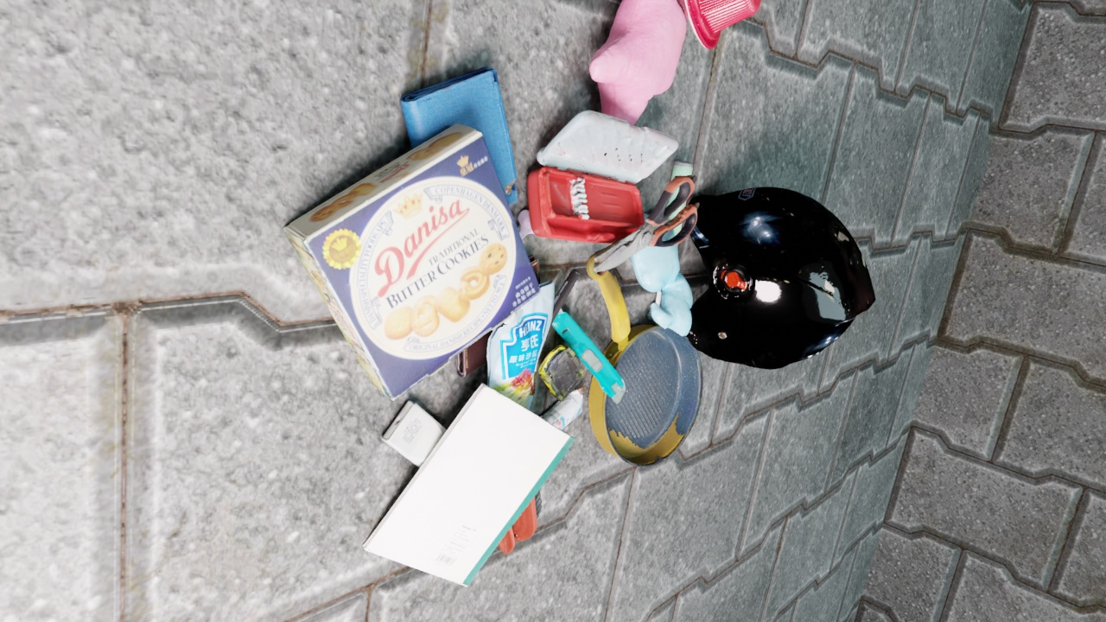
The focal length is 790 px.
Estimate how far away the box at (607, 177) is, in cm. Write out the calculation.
Edge pixels: (605, 114), (565, 240)
Real size ~ 14.9 cm
Size in the image = sqrt((605 - 565)**2 + (240 - 114)**2) = 132 px
Distance = focal length * real size / size in the image = 790 * 14.9 / 132 = 89.2 cm
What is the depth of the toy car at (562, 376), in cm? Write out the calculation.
Edge pixels: (550, 350), (575, 390)
Real size ~ 5.6 cm
Size in the image = sqrt((575 - 550)**2 + (390 - 350)**2) = 47 px
Distance = focal length * real size / size in the image = 790 * 5.6 / 47 = 94.1 cm
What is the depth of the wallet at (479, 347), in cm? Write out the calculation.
Edge pixels: (539, 263), (460, 376)
Real size ~ 14.7 cm
Size in the image = sqrt((539 - 460)**2 + (376 - 263)**2) = 138 px
Distance = focal length * real size / size in the image = 790 * 14.7 / 138 = 84.2 cm
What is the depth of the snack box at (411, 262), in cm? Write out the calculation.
Edge pixels: (329, 312), (509, 206)
Real size ~ 18.6 cm
Size in the image = sqrt((509 - 329)**2 + (312 - 206)**2) = 209 px
Distance = focal length * real size / size in the image = 790 * 18.6 / 209 = 70.3 cm
